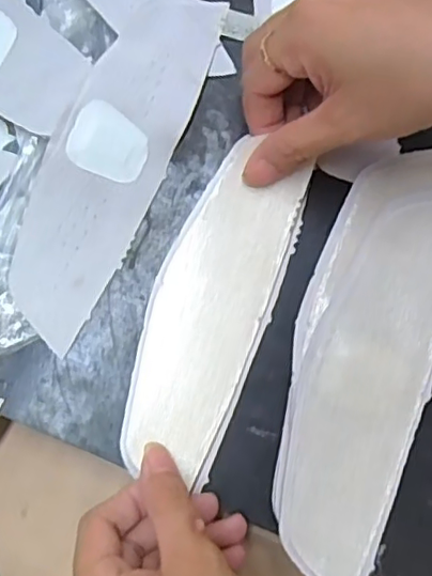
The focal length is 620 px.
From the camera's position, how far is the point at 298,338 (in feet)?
0.968

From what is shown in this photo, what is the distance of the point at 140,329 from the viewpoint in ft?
0.992

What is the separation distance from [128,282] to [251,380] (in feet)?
0.254

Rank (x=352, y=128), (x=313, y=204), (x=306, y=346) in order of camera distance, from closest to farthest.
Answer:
(x=352, y=128) → (x=306, y=346) → (x=313, y=204)

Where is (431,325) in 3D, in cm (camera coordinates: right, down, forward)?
(10.0, 1.8, 29.3)

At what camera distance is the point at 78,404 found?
0.292 m

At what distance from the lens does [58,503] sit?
12.02 inches

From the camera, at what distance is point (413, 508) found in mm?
292

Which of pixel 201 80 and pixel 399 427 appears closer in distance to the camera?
pixel 399 427

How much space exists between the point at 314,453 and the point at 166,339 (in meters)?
0.087

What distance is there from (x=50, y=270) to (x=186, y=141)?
0.319 feet

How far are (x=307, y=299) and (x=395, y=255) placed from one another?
0.152ft

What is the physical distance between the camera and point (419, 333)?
29.2cm

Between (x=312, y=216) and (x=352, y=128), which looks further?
(x=312, y=216)

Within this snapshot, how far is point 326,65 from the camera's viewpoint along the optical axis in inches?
9.93

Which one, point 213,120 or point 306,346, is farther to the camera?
point 213,120

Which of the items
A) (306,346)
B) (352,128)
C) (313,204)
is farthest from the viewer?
(313,204)

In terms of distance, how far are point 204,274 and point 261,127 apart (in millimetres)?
74

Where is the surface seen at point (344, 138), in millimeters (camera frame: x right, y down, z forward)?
(55, -64, 268)

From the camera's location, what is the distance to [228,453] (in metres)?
0.293

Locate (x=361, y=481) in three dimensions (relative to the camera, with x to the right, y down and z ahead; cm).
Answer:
(6.6, 8.8, 28.1)

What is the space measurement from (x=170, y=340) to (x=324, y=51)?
14.2 cm

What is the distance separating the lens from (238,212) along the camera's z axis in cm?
30.3
